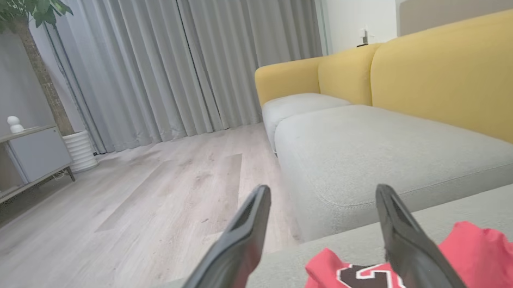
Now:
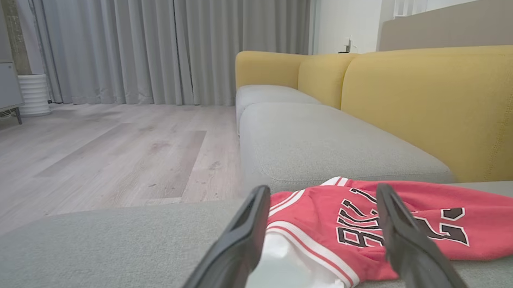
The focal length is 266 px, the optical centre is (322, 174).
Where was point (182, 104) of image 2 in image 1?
[213, 130]
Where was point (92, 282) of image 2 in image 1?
out of view
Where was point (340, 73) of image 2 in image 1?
[365, 68]
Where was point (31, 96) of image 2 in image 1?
[78, 153]
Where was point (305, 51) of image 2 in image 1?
[319, 53]
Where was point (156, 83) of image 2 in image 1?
[186, 116]
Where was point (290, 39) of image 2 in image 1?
[302, 44]
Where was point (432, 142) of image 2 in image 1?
[496, 124]
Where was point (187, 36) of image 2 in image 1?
[205, 65]
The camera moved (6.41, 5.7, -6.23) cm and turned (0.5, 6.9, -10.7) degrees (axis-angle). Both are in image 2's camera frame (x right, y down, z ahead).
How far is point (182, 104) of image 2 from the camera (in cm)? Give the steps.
In image 1: (213, 130)
Lens distortion: small
Corrected for the turn = (213, 130) rotated by (-0.5, -6.9, 10.7) degrees = (185, 106)
Parallax in x = 185 - 182 = 3 px, too small to triangulate
Depth by eye ~ 329.9 cm
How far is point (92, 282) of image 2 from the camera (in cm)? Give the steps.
In image 1: out of view, so can't triangulate
Depth by eye ~ 23.9 cm
